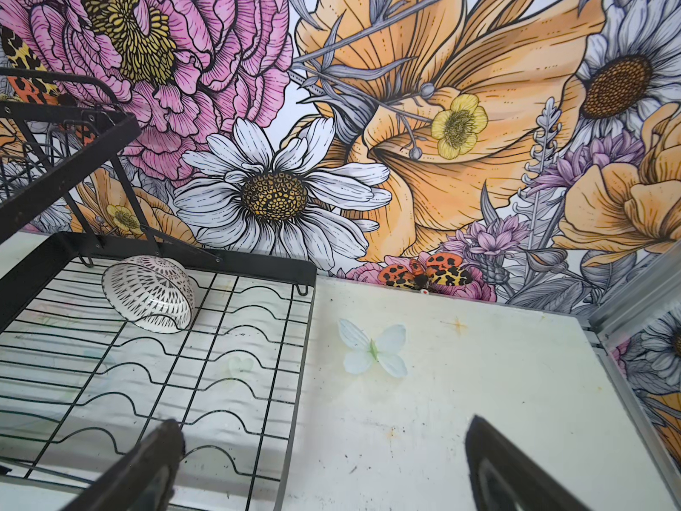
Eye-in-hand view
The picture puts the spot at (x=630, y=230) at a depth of 41.0cm.
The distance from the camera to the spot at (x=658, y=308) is 44.6cm.
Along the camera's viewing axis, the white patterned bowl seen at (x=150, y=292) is 39.1cm out.
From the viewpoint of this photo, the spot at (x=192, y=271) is 44.3cm away.
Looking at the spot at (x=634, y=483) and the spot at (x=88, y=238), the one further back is the spot at (x=88, y=238).
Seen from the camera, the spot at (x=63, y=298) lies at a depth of 39.0cm.
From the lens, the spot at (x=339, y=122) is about 35.4cm away.
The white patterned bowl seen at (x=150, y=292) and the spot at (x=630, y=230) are 66.3cm apart.
